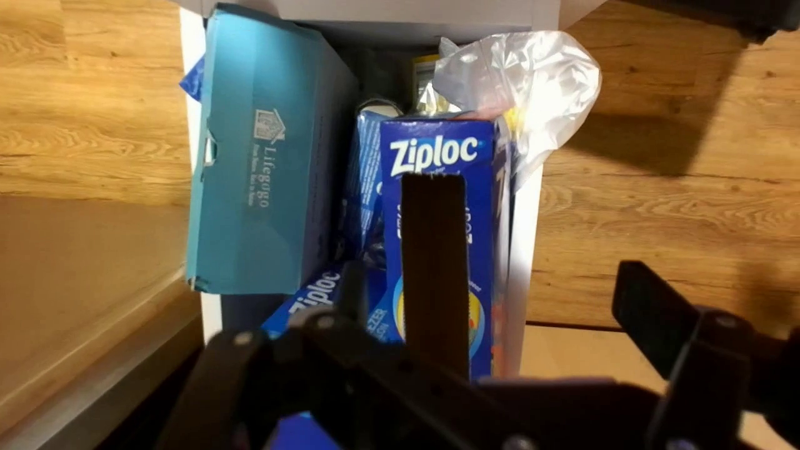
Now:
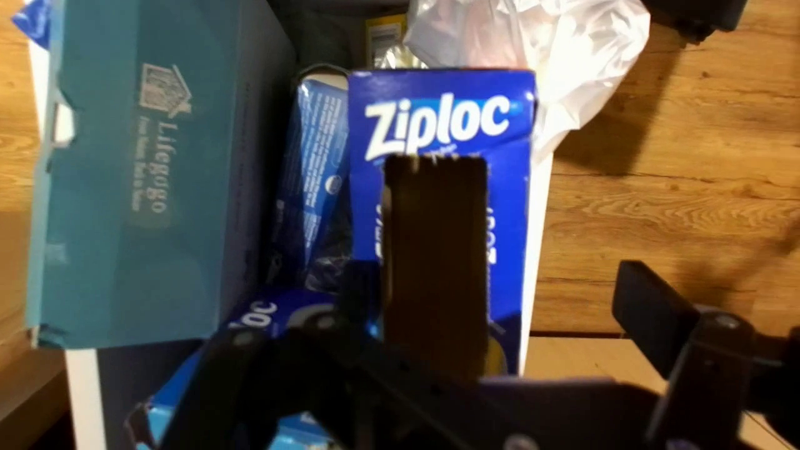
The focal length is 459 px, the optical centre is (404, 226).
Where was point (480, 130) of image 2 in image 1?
[459, 158]
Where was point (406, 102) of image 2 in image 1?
[414, 140]
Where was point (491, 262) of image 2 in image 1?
[472, 242]
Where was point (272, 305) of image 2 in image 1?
[337, 275]
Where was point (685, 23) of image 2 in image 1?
[746, 24]
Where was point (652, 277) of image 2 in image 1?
on the gripper
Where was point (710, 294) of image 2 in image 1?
[774, 297]
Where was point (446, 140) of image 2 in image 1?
[439, 164]
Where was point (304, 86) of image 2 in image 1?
[361, 115]
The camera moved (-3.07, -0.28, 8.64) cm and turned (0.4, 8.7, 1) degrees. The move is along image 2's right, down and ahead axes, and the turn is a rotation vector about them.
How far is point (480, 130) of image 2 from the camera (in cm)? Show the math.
In image 1: (459, 158)
Lens distortion: small
Without the rotation = (459, 158) rotated by (-0.4, -8.7, -1) degrees = (388, 161)
Shift in x = 388 - 480 = -92 px
Pixels from centre = 388 - 404 = -16 px
Depth = (focal length × move right - pixels from centre × move ahead) / shift = (459 × (-3.07) - (-16) × 8.64) / (-92) = (-1409.13 - (-138.24)) / (-92) = -1270.89 / (-92) = 13.8 cm
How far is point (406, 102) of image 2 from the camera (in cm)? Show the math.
In image 1: (414, 140)
Lens distortion: small
Without the rotation = (414, 140) rotated by (-0.4, -8.7, -1) degrees = (343, 143)
Shift in x = 343 - 406 = -63 px
Pixels from centre = 343 - 404 = -61 px
Depth = (focal length × move right - pixels from centre × move ahead) / shift = (459 × (-3.07) - (-61) × 8.64) / (-63) = (-1409.13 - (-527.04)) / (-63) = -882.09 / (-63) = 14.0 cm
